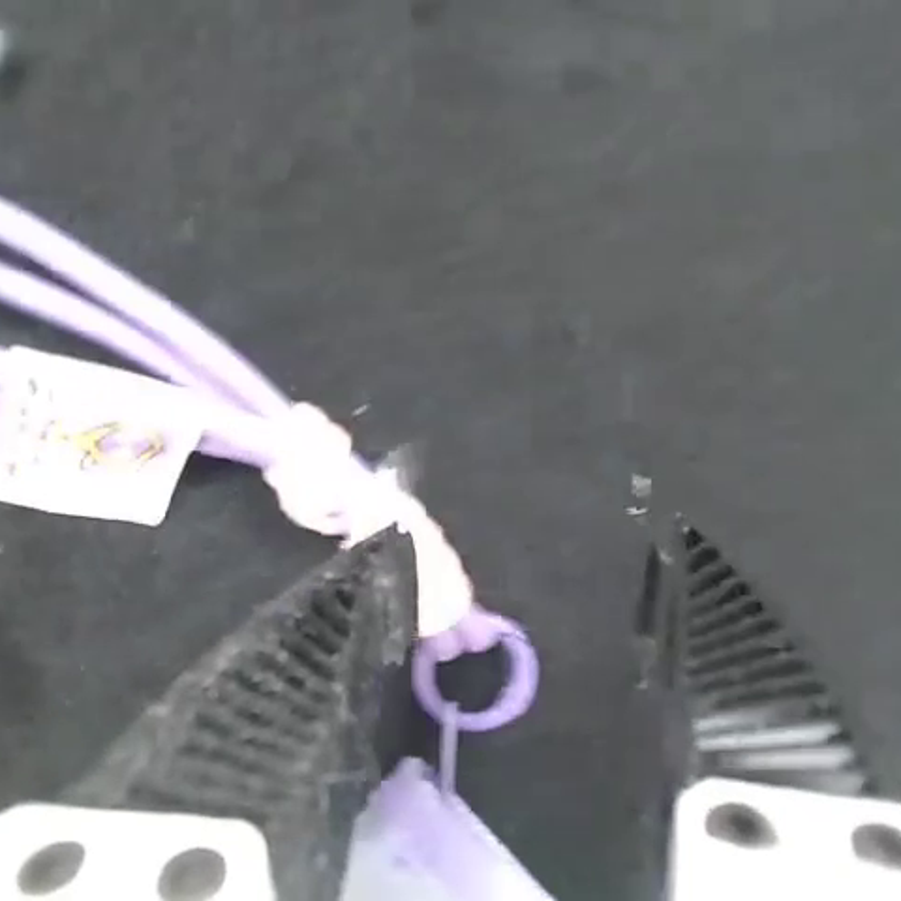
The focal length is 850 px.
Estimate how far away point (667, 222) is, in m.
0.178
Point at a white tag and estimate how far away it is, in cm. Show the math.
Position in the image: (91, 440)
Edges: (74, 516), (111, 368)
Apparent size = sqrt((111 - 74)**2 + (516 - 368)**2) = 153 px
True size ~ 2.7 cm
Depth = focal length * true size / apparent size = 850 * 2.7 / 153 = 15.0 cm
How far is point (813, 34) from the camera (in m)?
0.184
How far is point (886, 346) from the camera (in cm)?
19.4
